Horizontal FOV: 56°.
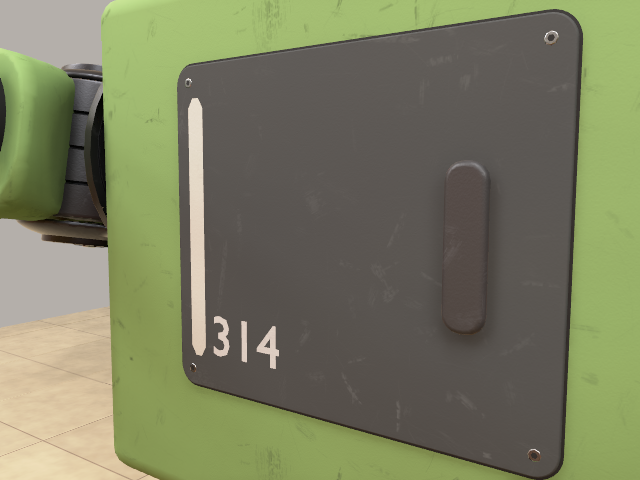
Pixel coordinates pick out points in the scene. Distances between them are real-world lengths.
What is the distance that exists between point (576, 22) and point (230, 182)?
0.132 meters

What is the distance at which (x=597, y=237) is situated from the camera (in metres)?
0.163

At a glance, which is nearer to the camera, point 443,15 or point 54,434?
point 443,15

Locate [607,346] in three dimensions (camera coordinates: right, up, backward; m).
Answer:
(0.078, -0.029, -0.164)

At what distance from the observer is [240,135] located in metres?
0.231

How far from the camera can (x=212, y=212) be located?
0.796 ft

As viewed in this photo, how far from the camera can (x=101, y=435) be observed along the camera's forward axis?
2.612m

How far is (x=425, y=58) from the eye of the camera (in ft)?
0.608

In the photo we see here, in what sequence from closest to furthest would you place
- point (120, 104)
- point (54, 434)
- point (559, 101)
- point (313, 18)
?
1. point (559, 101)
2. point (313, 18)
3. point (120, 104)
4. point (54, 434)

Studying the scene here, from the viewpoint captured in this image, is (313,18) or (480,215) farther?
(313,18)

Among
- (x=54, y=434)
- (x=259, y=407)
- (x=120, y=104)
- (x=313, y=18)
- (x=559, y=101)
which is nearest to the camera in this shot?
(x=559, y=101)

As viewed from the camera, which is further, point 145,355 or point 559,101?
point 145,355

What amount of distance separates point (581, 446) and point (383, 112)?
4.53 inches

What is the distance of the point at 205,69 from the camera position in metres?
0.238

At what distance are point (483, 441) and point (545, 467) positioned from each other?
19 millimetres

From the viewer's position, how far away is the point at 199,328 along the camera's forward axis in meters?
0.252

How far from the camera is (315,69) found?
20.9 centimetres

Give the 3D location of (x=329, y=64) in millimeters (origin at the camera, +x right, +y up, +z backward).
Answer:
(3, 60, -205)

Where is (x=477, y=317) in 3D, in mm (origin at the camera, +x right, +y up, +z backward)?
(47, -23, -180)

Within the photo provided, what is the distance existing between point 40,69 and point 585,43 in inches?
9.94

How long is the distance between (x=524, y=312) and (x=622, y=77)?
6.8 centimetres

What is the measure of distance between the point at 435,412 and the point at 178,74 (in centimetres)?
16.5

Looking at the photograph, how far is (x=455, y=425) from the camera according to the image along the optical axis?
18.9 centimetres
